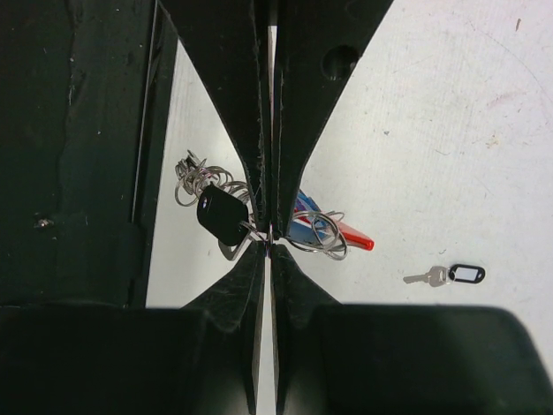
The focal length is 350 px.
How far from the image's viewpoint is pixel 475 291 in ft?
1.37

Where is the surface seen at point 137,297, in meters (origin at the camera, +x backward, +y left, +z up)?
(-0.359, 0.145, -0.093)

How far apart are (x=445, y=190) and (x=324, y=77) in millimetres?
355

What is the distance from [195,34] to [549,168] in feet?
1.56

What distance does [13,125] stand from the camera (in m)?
0.31

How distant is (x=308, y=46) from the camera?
74 millimetres

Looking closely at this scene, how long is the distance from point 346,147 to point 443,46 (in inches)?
5.83

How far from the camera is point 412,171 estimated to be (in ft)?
1.25

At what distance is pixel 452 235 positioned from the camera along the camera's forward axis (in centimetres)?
40.0

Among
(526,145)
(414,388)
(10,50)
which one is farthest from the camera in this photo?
(526,145)

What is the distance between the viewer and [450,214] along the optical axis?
395 millimetres

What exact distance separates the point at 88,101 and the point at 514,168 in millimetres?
459

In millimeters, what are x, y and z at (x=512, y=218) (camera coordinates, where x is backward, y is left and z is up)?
(-409, -280, -13)

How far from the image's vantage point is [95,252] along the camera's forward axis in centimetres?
34.1

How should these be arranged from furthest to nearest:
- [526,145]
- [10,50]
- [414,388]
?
[526,145], [10,50], [414,388]

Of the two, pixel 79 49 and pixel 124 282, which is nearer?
pixel 79 49

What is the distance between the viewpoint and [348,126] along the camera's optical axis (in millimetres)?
360

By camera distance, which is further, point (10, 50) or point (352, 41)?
point (10, 50)

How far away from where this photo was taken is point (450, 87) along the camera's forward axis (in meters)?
0.37

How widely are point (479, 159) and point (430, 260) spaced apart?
0.13m

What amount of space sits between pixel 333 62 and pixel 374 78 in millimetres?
307

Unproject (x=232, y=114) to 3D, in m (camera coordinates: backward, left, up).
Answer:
(-0.093, 0.012, 0.025)

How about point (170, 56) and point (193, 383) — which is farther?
point (170, 56)
